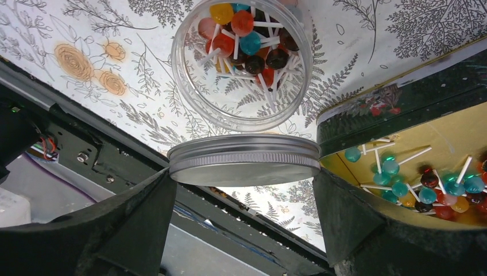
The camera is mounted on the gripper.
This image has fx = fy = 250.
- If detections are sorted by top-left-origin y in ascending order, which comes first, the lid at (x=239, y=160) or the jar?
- the jar
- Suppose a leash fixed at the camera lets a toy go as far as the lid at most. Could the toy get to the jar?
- no
